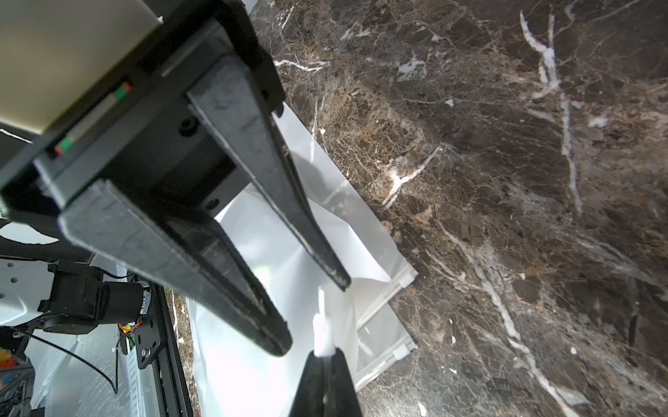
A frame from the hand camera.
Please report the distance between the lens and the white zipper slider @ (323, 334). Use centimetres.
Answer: Approximately 8.7 cm.
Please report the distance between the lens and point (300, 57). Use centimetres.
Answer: Approximately 37.4 cm.
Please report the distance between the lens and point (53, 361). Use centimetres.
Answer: Approximately 57.4 cm.
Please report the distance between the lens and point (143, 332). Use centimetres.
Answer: Approximately 39.0 cm.
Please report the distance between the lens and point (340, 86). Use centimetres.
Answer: Approximately 31.8 cm.
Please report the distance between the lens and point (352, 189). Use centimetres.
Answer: Approximately 26.9 cm.
